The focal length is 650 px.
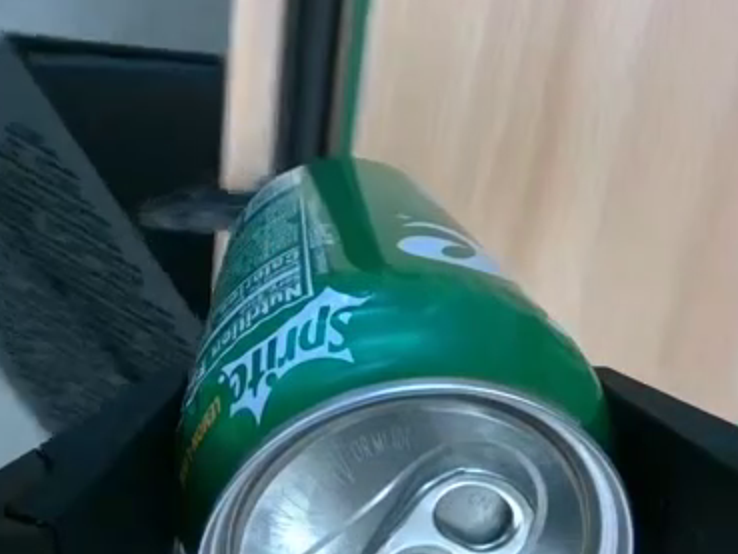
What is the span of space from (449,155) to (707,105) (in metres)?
0.079

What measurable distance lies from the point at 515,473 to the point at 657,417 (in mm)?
23

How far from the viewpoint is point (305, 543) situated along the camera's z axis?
0.077 meters

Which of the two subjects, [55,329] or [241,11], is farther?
[55,329]

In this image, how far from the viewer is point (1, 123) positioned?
1.938ft

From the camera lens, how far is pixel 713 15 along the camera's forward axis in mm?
197

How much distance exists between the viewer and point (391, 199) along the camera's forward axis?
125 mm

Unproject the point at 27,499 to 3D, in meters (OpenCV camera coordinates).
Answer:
(-0.034, 0.022, 0.061)

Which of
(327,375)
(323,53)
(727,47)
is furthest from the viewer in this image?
(323,53)

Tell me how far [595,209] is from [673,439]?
0.146 meters

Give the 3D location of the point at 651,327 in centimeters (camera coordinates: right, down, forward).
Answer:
(9.5, 1.7, 22.5)

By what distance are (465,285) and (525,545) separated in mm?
33

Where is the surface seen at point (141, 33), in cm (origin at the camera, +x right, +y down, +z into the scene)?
(-39.8, -42.4, 110.6)

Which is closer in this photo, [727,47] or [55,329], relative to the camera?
[727,47]

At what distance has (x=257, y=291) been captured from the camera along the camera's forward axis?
92 millimetres

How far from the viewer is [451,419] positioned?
7.4 centimetres

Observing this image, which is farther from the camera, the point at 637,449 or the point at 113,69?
the point at 113,69

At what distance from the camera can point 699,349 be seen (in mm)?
225

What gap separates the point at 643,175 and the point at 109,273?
532 mm

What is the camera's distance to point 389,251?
3.62 inches

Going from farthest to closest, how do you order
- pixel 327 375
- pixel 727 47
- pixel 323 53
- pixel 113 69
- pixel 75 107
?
1. pixel 113 69
2. pixel 75 107
3. pixel 323 53
4. pixel 727 47
5. pixel 327 375

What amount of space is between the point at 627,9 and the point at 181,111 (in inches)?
26.66

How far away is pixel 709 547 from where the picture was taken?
7.6 cm
